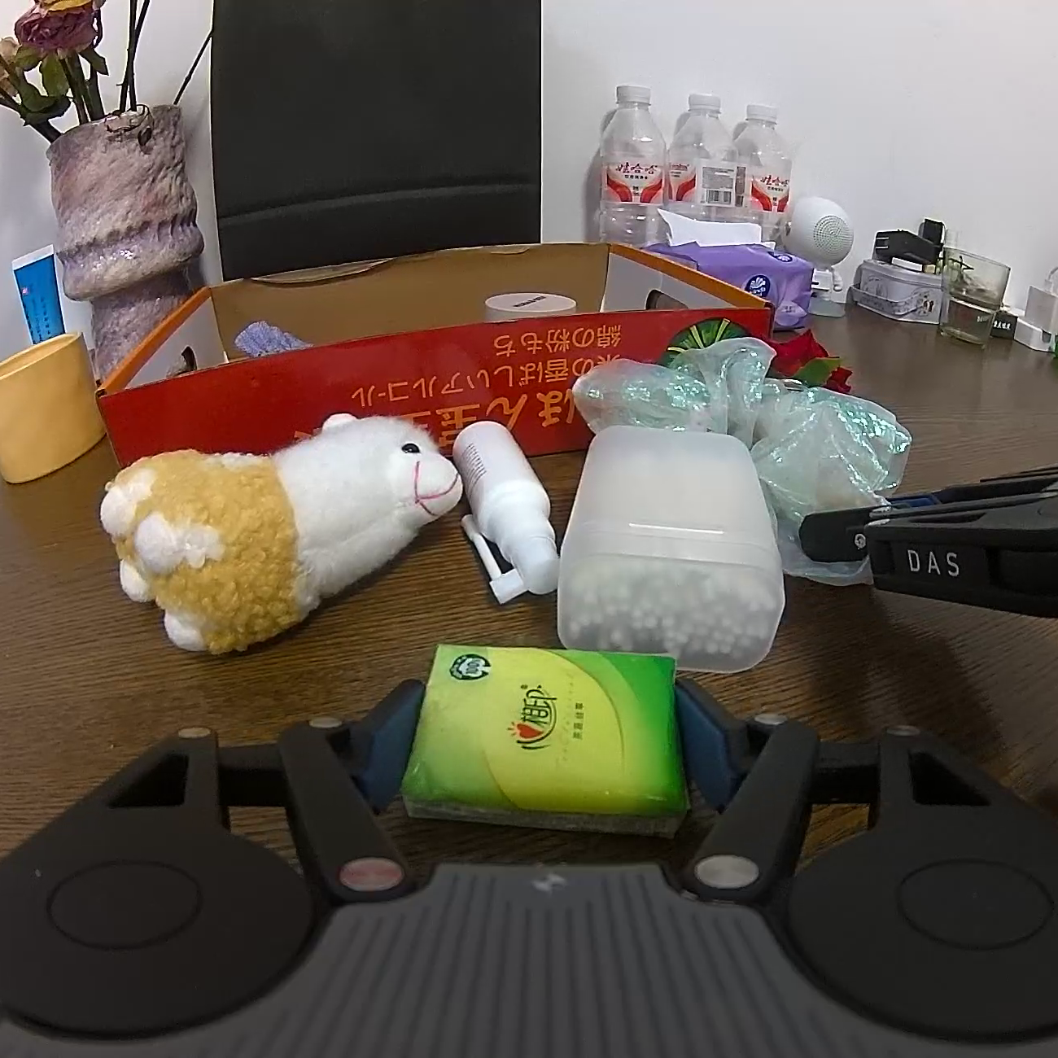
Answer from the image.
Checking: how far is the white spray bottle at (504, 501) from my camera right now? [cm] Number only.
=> 21.7
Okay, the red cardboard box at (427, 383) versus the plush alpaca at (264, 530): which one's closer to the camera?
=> plush alpaca
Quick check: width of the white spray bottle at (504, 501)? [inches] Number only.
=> 1.2
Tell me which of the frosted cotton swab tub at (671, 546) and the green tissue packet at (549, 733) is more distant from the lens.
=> frosted cotton swab tub
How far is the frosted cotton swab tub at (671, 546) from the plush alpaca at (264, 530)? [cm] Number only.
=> 11.8
